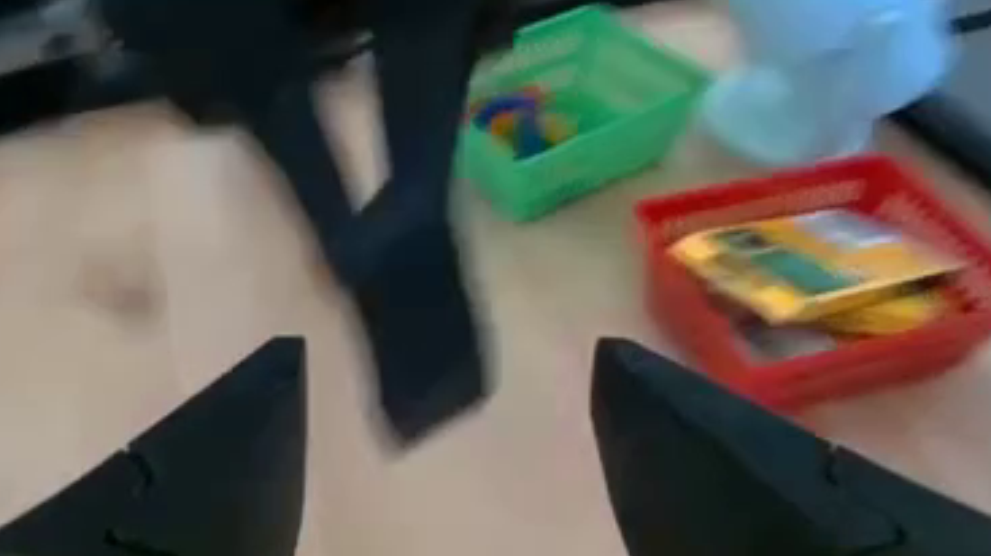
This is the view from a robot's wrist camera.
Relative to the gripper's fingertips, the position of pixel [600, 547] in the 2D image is lower.
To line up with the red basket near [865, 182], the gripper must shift right.
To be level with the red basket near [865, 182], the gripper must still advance 35 centimeters.
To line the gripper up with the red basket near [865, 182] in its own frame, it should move 25 centimeters to the right and 8 centimeters down.
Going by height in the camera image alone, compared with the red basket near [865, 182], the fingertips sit lower.
